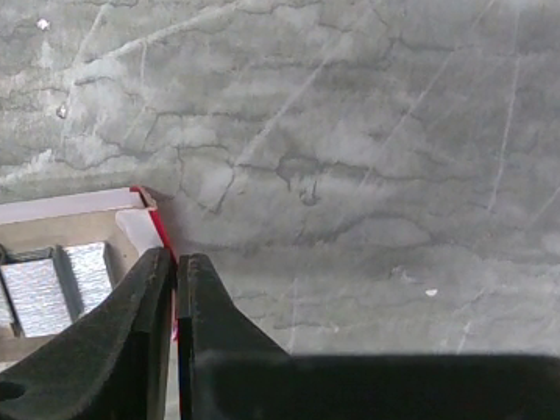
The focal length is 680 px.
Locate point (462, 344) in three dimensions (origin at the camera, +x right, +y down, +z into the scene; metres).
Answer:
(0.045, 0.034, 0.179)

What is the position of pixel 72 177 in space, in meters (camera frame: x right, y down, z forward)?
(-0.045, -0.007, 0.143)

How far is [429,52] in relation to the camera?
13.8 cm

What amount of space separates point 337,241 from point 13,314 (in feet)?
0.249

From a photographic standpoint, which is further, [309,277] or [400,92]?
[309,277]

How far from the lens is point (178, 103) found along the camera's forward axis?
0.451 ft

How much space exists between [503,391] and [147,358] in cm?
6.9

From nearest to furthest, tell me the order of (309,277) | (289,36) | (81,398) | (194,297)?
(81,398)
(194,297)
(289,36)
(309,277)

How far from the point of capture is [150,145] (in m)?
0.141

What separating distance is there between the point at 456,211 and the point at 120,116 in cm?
7.8

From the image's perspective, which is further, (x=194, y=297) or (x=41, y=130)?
(x=41, y=130)

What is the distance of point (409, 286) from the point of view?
168mm

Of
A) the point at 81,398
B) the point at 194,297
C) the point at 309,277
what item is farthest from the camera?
the point at 309,277

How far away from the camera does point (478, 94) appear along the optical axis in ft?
0.473

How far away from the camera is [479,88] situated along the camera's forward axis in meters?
0.144

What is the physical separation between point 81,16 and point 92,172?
3.4 centimetres

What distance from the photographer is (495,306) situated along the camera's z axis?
0.569 feet

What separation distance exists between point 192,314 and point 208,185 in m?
0.050

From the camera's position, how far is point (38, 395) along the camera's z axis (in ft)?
0.231

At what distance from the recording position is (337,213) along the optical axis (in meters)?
0.155

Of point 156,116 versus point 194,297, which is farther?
point 156,116

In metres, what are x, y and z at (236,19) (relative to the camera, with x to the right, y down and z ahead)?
(-0.009, -0.037, 0.130)
